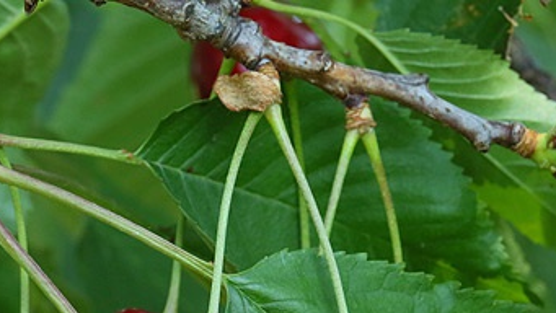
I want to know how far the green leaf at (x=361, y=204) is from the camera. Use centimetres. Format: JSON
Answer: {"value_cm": 34.9}
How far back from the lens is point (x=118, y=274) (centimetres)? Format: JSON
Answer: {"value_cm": 45.6}
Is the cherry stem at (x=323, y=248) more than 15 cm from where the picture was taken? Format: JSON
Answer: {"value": true}
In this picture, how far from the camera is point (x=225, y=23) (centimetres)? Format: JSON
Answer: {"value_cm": 33.2}
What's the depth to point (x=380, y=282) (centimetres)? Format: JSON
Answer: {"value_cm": 31.8}
